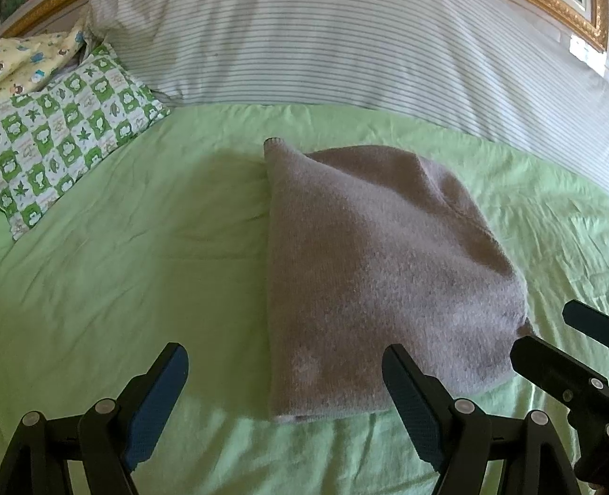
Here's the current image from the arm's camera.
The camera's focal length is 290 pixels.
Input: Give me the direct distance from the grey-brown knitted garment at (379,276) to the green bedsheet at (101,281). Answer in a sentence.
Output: The 3D distance between the grey-brown knitted garment at (379,276) and the green bedsheet at (101,281) comes to 25.9 centimeters.
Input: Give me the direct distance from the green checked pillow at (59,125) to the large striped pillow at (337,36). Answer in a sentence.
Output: The 3D distance between the green checked pillow at (59,125) and the large striped pillow at (337,36) comes to 46.0 centimeters.
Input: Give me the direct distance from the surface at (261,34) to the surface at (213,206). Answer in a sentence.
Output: The 3D distance between the surface at (261,34) and the surface at (213,206) comes to 30.0 centimeters.
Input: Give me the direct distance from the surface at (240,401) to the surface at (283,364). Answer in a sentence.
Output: The 3D distance between the surface at (240,401) and the surface at (283,364) comes to 4.9 centimeters.
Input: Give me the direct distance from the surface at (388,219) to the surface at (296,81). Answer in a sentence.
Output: The 3D distance between the surface at (388,219) and the surface at (296,81) comes to 33.6 centimeters.
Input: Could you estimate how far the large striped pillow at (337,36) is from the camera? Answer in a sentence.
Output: The distance from the camera to the large striped pillow at (337,36) is 36.9 centimeters.
